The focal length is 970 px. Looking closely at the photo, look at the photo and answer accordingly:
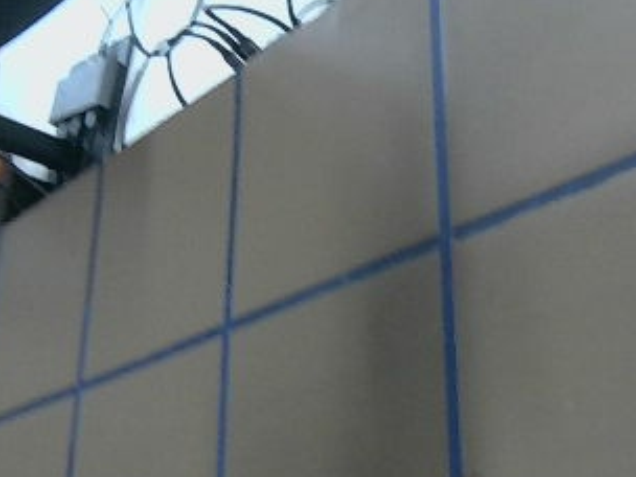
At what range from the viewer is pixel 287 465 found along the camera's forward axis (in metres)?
0.68

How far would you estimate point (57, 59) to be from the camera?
4.691 ft

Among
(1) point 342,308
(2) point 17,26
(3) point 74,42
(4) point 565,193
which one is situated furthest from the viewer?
(3) point 74,42

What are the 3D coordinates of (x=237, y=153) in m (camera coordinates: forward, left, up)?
(0.843, 0.067, 0.072)

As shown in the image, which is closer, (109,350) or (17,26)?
(109,350)

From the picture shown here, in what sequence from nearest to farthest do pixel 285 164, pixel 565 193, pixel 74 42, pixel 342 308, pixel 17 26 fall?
pixel 565 193 < pixel 342 308 < pixel 285 164 < pixel 17 26 < pixel 74 42

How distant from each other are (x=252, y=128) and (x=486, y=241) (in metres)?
0.31

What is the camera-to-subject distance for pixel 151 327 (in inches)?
34.67

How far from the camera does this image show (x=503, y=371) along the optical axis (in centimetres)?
55.2

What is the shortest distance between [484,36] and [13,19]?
0.65 meters

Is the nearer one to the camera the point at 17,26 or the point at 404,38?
the point at 404,38

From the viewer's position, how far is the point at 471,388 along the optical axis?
0.57 metres

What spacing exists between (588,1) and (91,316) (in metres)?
0.59

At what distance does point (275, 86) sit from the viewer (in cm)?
82.5

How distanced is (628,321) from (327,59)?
1.215 ft

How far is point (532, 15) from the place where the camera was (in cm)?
60.7

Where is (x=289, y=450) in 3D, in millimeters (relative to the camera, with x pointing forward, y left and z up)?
(686, 19, -147)

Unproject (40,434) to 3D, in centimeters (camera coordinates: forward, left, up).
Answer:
(99.4, 26.6, -19.0)

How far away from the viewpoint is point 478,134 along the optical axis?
2.033 feet

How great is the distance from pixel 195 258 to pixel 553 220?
384mm

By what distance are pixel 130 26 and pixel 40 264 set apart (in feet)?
1.11

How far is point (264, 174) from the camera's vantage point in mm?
802

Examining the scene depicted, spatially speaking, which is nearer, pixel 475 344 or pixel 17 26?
pixel 475 344
